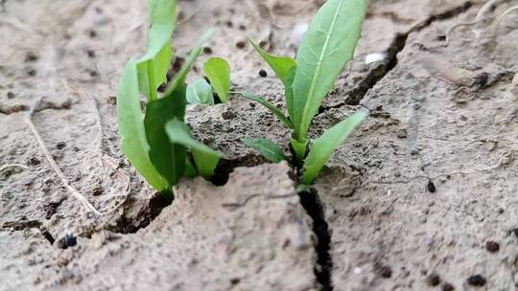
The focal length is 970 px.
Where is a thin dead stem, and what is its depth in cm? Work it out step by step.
Pixel: (55, 165)
Edge pixels: (27, 115), (96, 214)
Size in the image = √((96 − 27)² + (214 − 115)²) = 121 px
True size ≈ 3.5 cm
Distance from the camera = focal length × true size ÷ size in the image = 970 × 3.5 ÷ 121 = 28.1 cm
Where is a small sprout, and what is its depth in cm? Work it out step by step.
Pixel: (219, 77)
Edge pixels: (213, 57), (225, 100)
Size in the image = √((225 − 213)² + (100 − 57)²) = 45 px
True size ≈ 1.4 cm
Distance from the camera = focal length × true size ÷ size in the image = 970 × 1.4 ÷ 45 = 30.2 cm
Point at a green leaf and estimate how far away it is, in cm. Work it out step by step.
Pixel: (135, 128)
Edge pixels: (124, 68), (159, 191)
Size in the image = √((159 − 124)² + (191 − 68)²) = 128 px
True size ≈ 3.3 cm
Distance from the camera = focal length × true size ÷ size in the image = 970 × 3.3 ÷ 128 = 25.0 cm
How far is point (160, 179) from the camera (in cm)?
25.7
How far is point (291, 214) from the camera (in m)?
0.240
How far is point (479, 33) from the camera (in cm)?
32.3
